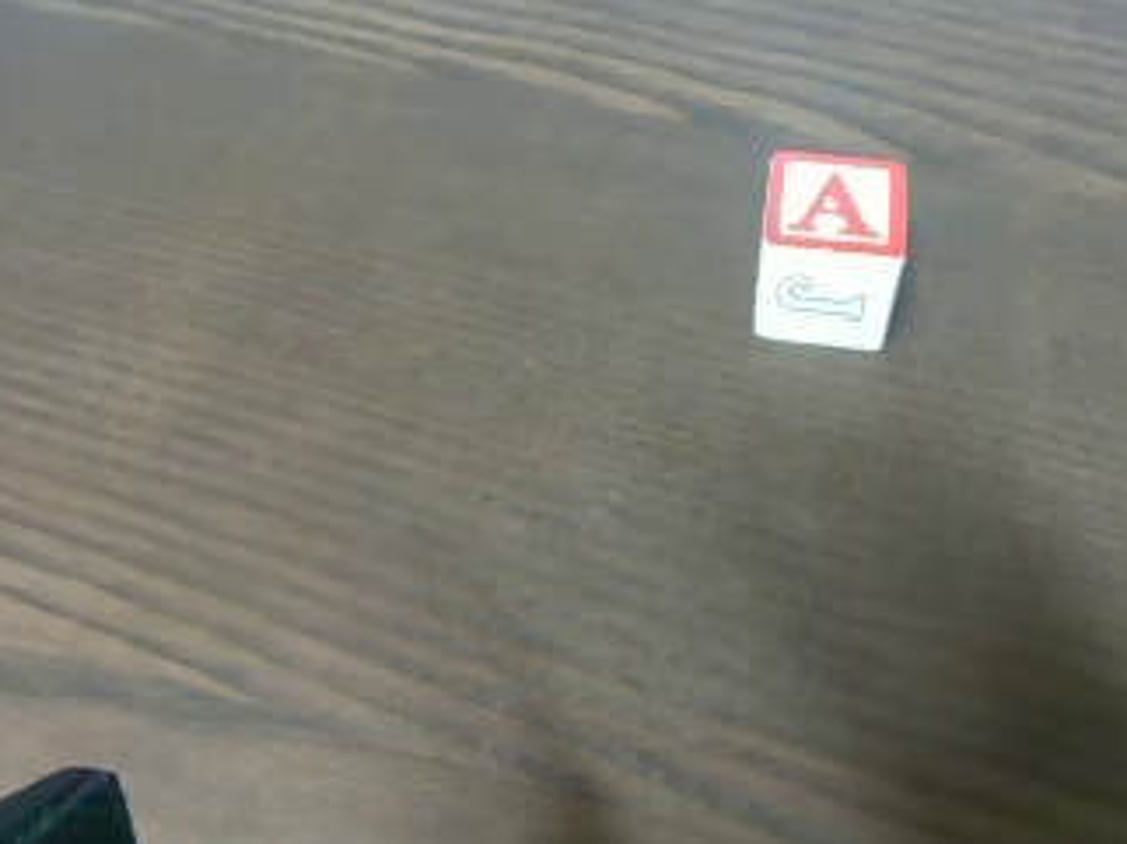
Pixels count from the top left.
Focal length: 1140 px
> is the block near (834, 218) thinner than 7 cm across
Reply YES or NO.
YES.
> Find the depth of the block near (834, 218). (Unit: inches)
9.4 in.
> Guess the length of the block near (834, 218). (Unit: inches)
1.7 in.
